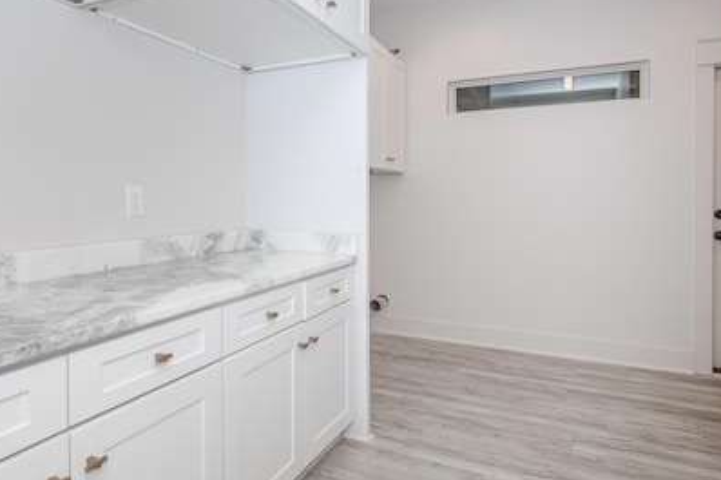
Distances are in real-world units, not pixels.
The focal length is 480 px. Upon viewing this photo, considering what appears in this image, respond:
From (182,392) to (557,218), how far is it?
2.93 m

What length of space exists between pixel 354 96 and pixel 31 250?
1.39 m

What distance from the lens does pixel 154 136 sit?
1812 millimetres

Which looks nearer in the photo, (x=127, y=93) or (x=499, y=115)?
(x=127, y=93)

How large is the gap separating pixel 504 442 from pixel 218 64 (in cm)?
216

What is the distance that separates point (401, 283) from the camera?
12.7ft

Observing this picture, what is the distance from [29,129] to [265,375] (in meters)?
1.03

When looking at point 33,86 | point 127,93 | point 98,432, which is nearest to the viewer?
point 98,432

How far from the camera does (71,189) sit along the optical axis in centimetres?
149

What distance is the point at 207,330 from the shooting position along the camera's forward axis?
124 cm

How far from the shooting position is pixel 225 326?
51.6 inches

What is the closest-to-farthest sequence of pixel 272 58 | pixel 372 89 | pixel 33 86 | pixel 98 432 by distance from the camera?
pixel 98 432 < pixel 33 86 < pixel 272 58 < pixel 372 89

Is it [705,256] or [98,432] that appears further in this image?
[705,256]

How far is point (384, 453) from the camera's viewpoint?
2106 mm

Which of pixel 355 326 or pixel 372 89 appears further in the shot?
pixel 372 89

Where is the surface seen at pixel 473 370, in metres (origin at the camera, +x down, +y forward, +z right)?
(0.84, 3.15, 0.72)

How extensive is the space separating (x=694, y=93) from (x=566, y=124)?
0.73 m

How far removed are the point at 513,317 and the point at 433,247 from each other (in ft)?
2.54

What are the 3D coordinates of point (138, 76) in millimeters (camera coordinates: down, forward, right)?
(-610, 1725, -833)

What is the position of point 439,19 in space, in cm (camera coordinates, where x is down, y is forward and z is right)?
(-167, 361, 58)

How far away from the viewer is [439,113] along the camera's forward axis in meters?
3.67

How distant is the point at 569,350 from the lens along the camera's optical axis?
342 centimetres

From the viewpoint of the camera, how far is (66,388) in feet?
2.90
